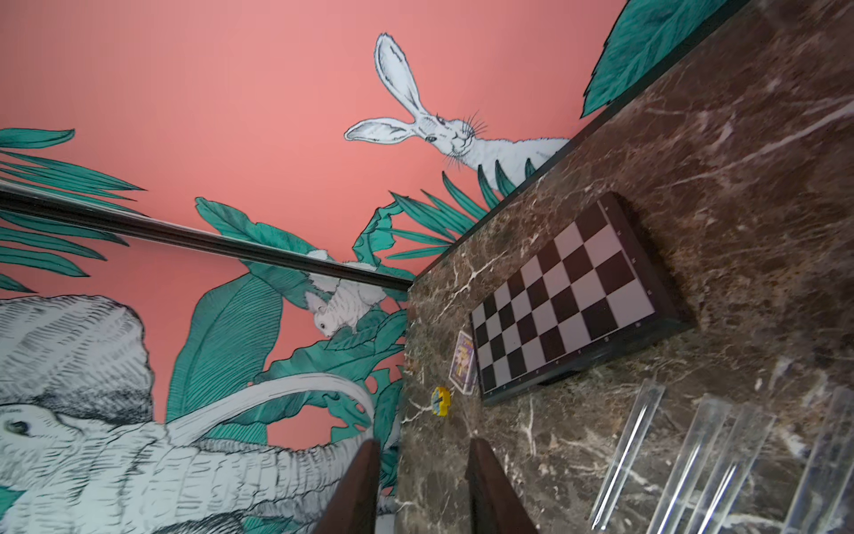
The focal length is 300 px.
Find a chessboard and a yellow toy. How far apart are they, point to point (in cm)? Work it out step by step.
Chessboard: pixel (585, 306), depth ≈ 31.6 cm
Yellow toy: pixel (440, 399), depth ≈ 58.5 cm
Difference across the image ≈ 23.9 cm
Depth difference = 58.5 − 31.6 = 26.9 cm
Straight-line distance = √(difference across the image² + depth difference²) = √(23.9² + 26.9²) = 36.0 cm
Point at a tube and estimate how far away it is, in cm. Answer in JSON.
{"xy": [650, 392], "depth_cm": 27.2}
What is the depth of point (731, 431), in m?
0.216
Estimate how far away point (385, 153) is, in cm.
50.2
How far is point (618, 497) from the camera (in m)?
0.280
